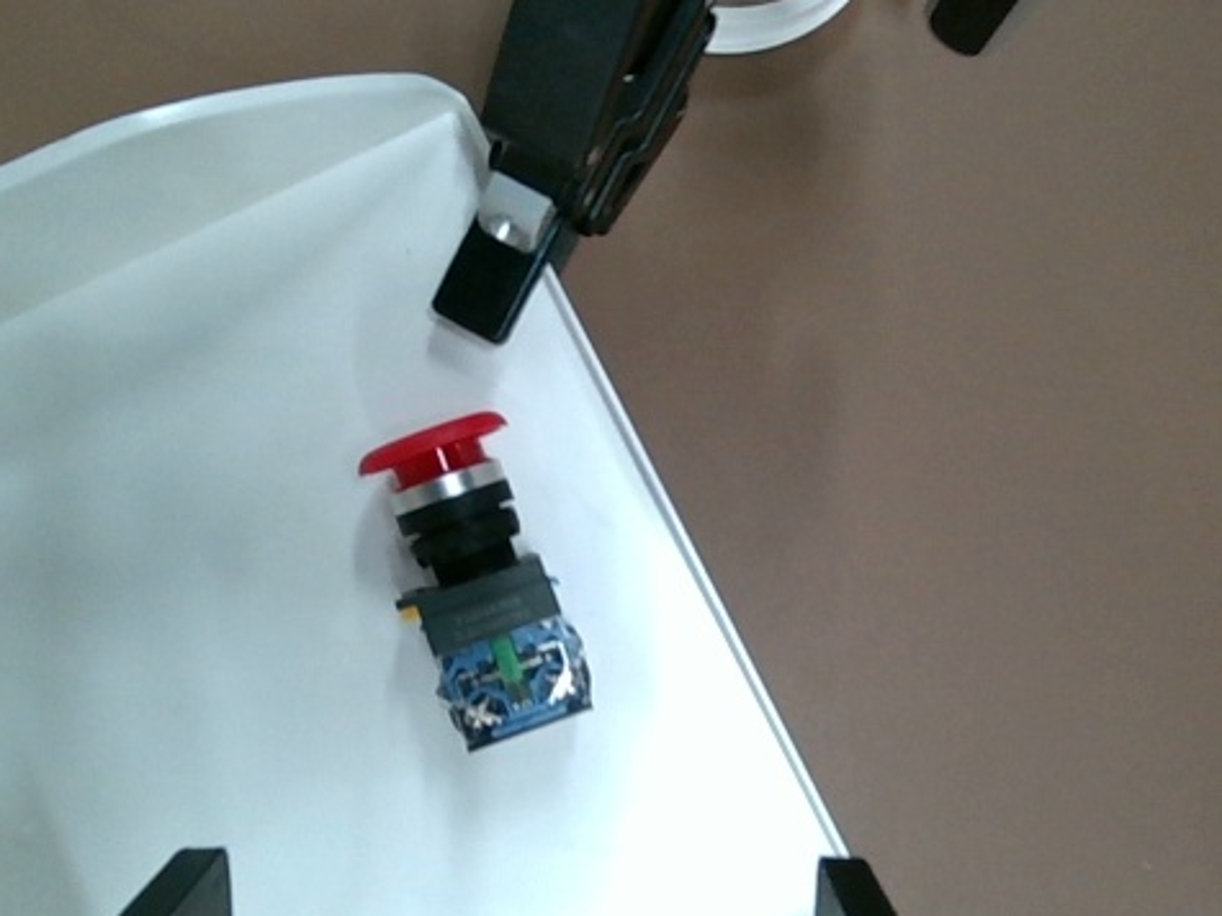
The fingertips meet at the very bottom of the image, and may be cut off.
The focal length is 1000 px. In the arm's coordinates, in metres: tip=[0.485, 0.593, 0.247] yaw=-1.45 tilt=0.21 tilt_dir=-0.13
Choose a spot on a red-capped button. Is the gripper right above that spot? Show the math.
Red-capped button: at (446, 448)
Where the gripper would land: (534, 775)
Offset right in the picture ≈ -0.021 m
Offset up in the picture ≈ 0.083 m
Picture right, in the arm's axes = (cos(yaw), sin(yaw)) = (cos(-1.45), sin(-1.45)) = (0.121, -0.993)
Picture up, in the arm's axes = (-sin(yaw), cos(yaw)) = (0.993, 0.121)
Move = offset right × picture right + offset up × picture up = -0.021 × (0.121, -0.993) + 0.083 × (0.993, 0.121) = (0.080, 0.031) m
New position = tip + move = (0.485, 0.593) + (0.080, 0.031) = (0.565, 0.624) m
Length of the move = √(0.080² + 0.031²) = 0.086 m
Lined up (within 0.02 m)? 0.086 ≥ 0.02, so no
